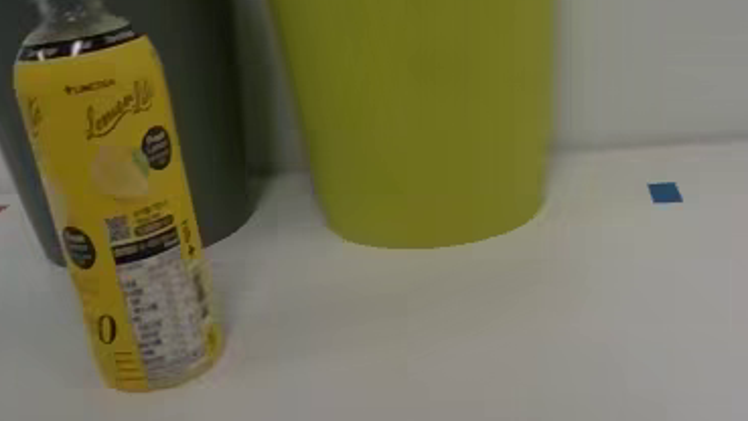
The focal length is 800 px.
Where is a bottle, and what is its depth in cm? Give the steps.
Position in the image: (96, 108)
Endpoints: (42, 179), (179, 145)
Size in pixels = √((179 - 42)² + (179 - 145)²) = 141 px
Actual size ≈ 6.1 cm
Distance from the camera = focal length × actual size / size in pixels = 800 × 6.1 / 141 = 34.6 cm
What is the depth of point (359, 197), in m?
0.505
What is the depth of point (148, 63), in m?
0.342
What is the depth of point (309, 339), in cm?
41.8
